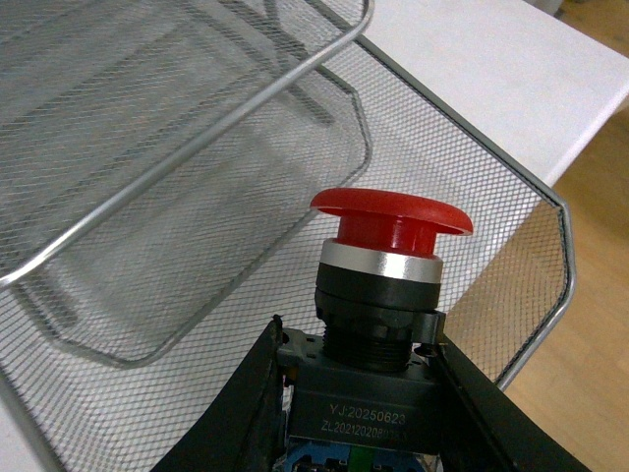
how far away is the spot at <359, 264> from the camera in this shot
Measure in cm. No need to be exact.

Estimated at 8 cm.

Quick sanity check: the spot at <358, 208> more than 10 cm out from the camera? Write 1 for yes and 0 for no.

0

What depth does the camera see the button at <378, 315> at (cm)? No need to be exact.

Its depth is about 8 cm.

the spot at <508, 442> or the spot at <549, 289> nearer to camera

Closer: the spot at <508, 442>

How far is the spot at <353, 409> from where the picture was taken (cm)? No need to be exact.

Close to 8 cm.

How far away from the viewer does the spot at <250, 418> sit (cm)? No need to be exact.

7 cm.

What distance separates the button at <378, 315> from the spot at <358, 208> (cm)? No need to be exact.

Just about 2 cm.

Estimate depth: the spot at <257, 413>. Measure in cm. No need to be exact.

Somewhere near 7 cm.

